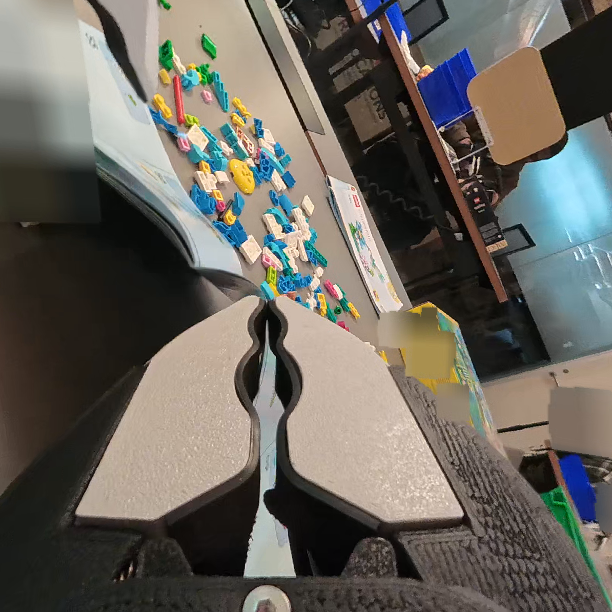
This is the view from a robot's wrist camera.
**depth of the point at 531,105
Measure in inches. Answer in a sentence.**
The point at 531,105 appears at a camera distance of 61.6 in.

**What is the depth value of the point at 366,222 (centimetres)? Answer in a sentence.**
Measured from the camera, the point at 366,222 is 66.9 cm away.

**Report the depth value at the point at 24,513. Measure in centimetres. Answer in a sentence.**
Looking through the camera, the point at 24,513 is about 5.8 cm away.

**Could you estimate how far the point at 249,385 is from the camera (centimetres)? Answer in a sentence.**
Seen from the camera, the point at 249,385 lies at a depth of 9.7 cm.

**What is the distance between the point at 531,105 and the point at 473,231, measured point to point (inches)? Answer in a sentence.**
The real-world distance between the point at 531,105 and the point at 473,231 is approximately 18.0 in.

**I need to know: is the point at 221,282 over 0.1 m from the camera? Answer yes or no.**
Yes

